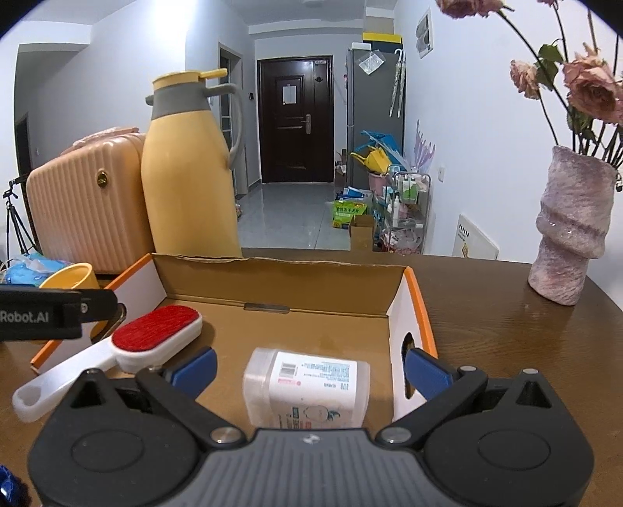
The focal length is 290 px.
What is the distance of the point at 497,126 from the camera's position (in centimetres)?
83.0

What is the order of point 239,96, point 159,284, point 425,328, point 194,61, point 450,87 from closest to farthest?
point 425,328, point 239,96, point 159,284, point 450,87, point 194,61

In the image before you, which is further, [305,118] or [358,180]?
[305,118]

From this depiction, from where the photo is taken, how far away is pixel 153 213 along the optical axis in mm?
368

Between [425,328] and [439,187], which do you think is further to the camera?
[439,187]

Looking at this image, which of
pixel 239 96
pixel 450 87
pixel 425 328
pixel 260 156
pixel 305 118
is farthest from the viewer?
pixel 260 156

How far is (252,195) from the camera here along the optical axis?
401.5 cm

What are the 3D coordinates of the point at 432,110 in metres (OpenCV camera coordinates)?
(0.800, -1.146, 1.573)

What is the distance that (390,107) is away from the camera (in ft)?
7.703

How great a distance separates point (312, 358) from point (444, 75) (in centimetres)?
182.0

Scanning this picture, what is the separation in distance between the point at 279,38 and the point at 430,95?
3248mm

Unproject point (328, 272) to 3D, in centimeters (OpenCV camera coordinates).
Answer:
(1.8, -1.0, 32.0)

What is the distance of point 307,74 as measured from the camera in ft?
11.713

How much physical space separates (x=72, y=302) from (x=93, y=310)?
0.025 m

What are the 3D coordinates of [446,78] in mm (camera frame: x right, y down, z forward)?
(770, -1163, 1225)

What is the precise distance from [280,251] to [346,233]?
2252mm

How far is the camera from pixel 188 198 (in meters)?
0.355

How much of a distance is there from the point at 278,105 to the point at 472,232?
3.916 metres

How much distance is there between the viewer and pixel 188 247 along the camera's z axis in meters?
0.386

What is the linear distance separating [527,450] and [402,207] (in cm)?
195.1

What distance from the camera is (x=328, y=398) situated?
171 mm

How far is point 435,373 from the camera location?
0.101 meters

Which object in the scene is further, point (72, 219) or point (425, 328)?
point (72, 219)
